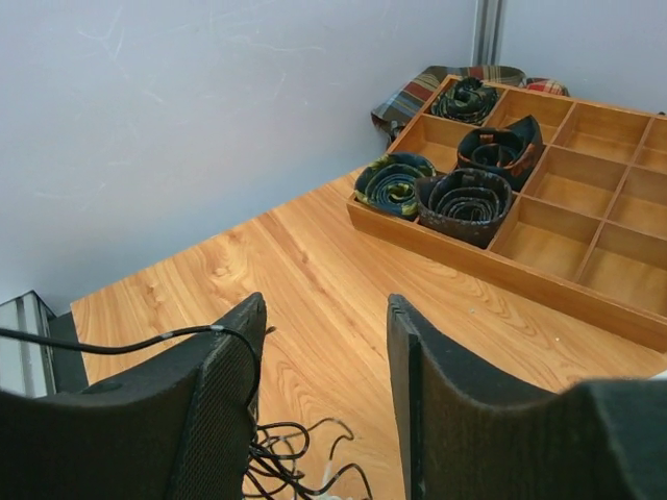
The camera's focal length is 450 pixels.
Q1. Along the approach direction, how far is the wooden tray seen at x=598, y=249 past the fingertips? Reply in plain English.
A1. Estimated 8.7 inches.

Q2. The wooden tray seen at x=598, y=249, left or right of the fingertips, and how much? Reply in plain English.
A2. Best guess: 10.7 inches to the right.

